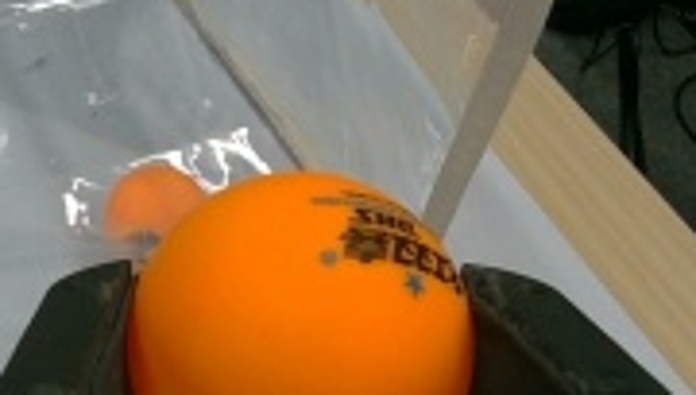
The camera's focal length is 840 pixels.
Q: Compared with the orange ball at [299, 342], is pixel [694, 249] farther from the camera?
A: Yes.
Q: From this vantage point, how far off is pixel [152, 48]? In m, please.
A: 0.396m.
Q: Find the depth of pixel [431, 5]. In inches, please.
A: 19.1in.
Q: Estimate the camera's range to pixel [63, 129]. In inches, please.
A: 13.7in.
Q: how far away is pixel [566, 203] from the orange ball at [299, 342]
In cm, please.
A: 38.7cm.
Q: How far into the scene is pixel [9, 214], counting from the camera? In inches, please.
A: 12.4in.
